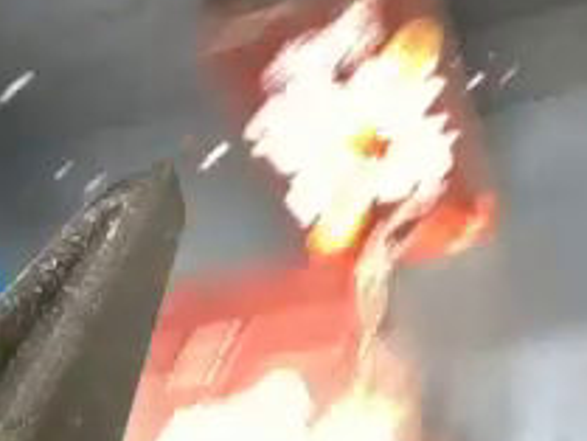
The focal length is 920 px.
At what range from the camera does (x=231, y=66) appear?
0.367m

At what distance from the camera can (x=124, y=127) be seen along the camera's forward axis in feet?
1.790

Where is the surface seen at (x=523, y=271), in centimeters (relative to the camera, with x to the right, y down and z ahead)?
(10.7, 2.3, 41.5)

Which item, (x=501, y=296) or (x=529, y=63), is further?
(x=529, y=63)

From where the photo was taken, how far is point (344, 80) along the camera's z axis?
36.1cm

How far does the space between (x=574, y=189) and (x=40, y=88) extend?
0.291 metres

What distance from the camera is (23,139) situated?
1.821ft

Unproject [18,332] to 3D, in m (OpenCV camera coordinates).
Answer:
(-0.027, 0.011, 0.098)

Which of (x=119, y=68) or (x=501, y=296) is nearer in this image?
(x=501, y=296)

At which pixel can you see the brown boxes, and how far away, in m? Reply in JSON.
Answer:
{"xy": [355, 110], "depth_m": 0.371}

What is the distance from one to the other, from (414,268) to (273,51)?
0.136 meters

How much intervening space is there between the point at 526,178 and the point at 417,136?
94mm

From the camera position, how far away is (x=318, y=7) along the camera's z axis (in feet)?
1.144

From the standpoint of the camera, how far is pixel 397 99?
37.2 centimetres

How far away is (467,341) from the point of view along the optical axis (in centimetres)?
40.1

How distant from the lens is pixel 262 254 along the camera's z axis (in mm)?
472

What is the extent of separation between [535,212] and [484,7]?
113 millimetres
